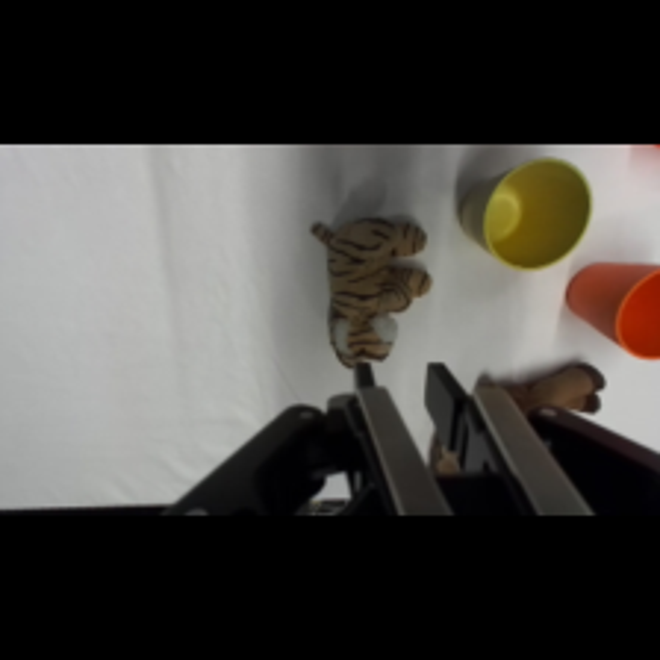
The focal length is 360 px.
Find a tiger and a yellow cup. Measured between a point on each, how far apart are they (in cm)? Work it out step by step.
Tiger: pixel (369, 287), depth ≈ 30.7 cm
Yellow cup: pixel (531, 213), depth ≈ 32.9 cm
Gap in the image plane ≈ 16.8 cm
Depth gap = 32.9 − 30.7 = 2.2 cm
Distance = √(gap in the image plane² + depth gap²) = √(16.8² + 2.2²) = 16.9 cm
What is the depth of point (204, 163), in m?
0.326
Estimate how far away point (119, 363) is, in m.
0.387
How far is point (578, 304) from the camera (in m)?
0.351
